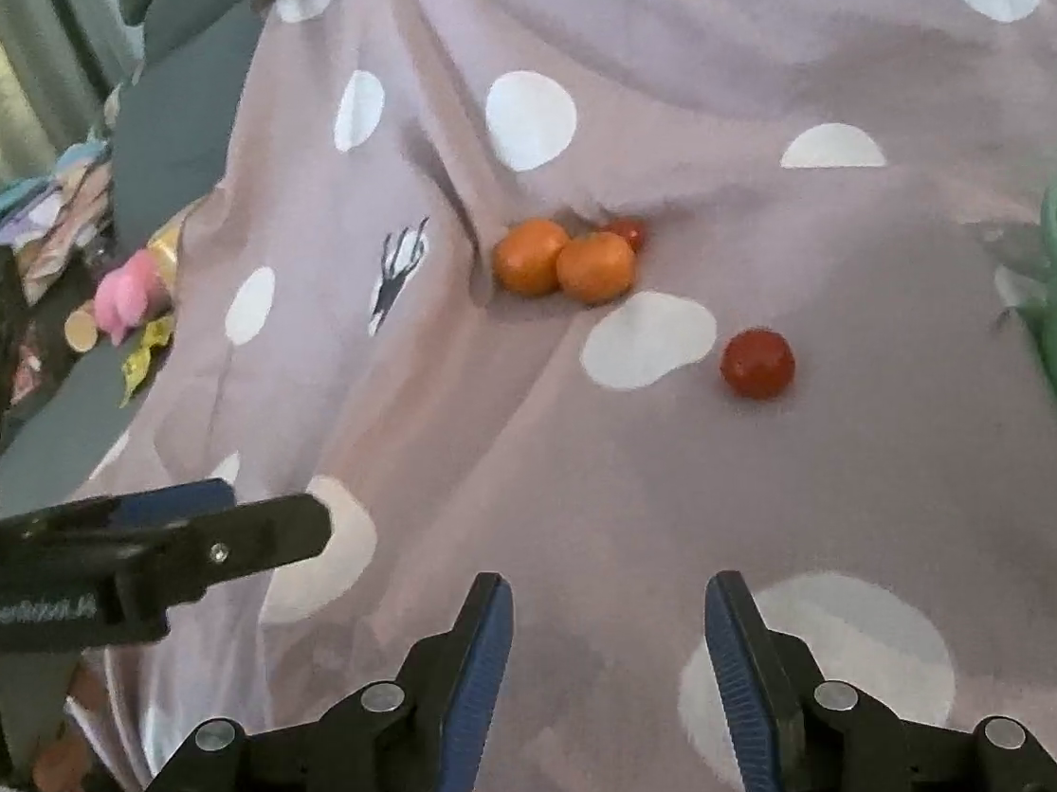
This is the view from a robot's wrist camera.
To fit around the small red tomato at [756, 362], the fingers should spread 2.9 cm.
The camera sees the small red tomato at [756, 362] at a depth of 22.1 cm.
